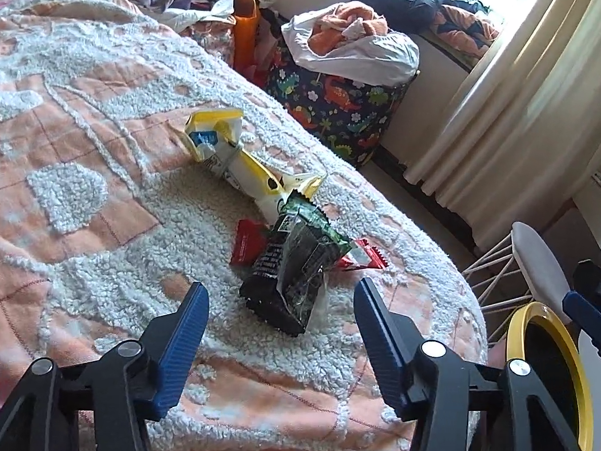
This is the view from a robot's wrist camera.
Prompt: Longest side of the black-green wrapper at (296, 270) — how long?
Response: 7.6 cm

